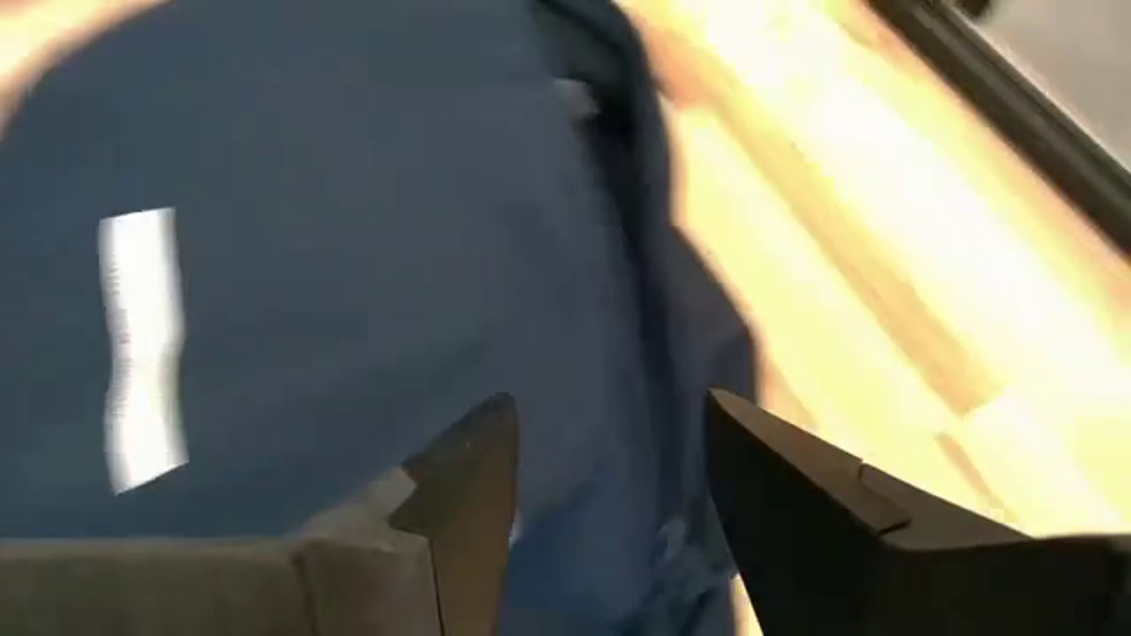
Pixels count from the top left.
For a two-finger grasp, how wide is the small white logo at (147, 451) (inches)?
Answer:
1 inch.
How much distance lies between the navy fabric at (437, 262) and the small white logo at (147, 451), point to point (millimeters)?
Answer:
128 millimeters.
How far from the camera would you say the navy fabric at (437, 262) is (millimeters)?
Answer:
229 millimeters.
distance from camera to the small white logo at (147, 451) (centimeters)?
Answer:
21 centimeters.
